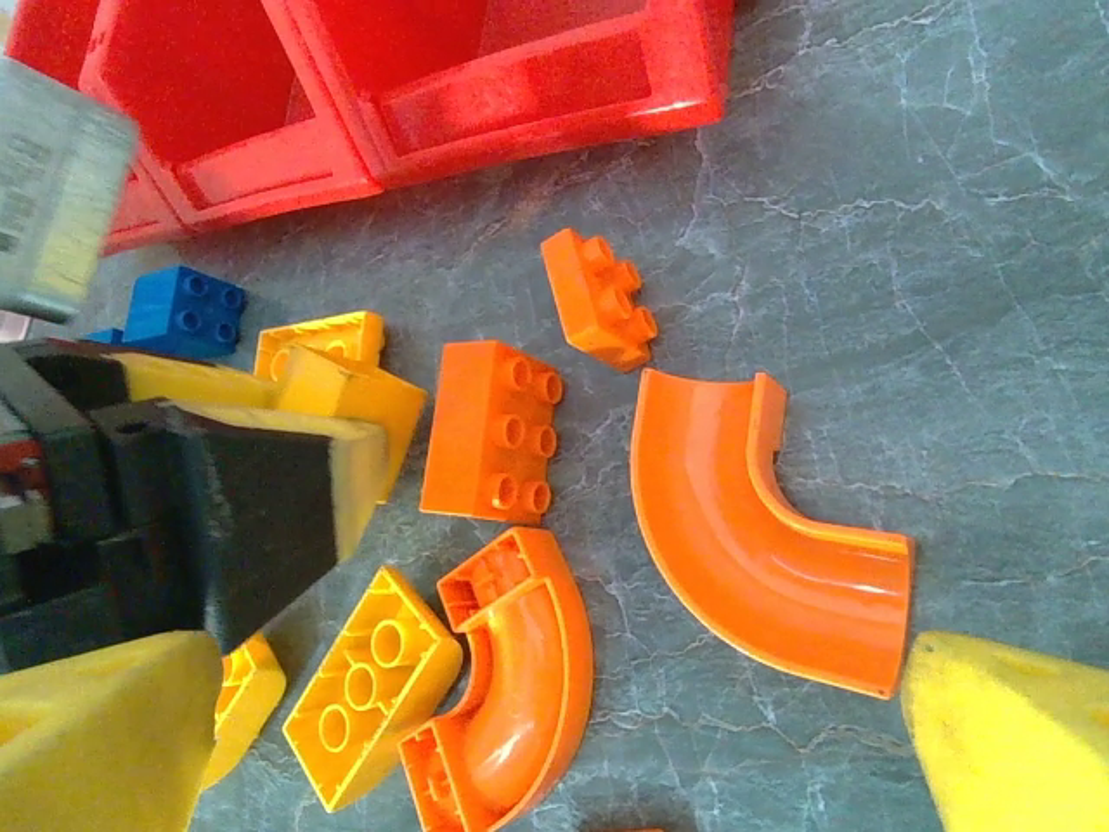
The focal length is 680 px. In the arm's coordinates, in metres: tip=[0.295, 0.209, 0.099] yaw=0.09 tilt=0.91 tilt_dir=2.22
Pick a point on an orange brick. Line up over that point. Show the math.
Orange brick: at (494, 430)
Where the gripper would land: (733, 642)
Offset right in the picture ~ -0.056 m
Offset up in the picture ~ 0.053 m
Picture right, in the arm's axes = (cos(yaw), sin(yaw)) = (cos(0.09), sin(0.09)) = (0.996, 0.090)
Picture up, in the arm's axes = (-sin(yaw), cos(yaw)) = (-0.090, 0.996)
Move = offset right * picture right + offset up * picture up = -0.056 * (0.996, 0.090) + 0.053 * (-0.090, 0.996) = (-0.061, 0.048) m
Target = tip + move = (0.295, 0.209) + (-0.061, 0.048) = (0.234, 0.257) m
Distance to move = sqrt((-0.061)**2 + 0.048**2) = 0.078 m
Lined up to begin with (within 0.02 m)? 0.078 >= 0.02, so no
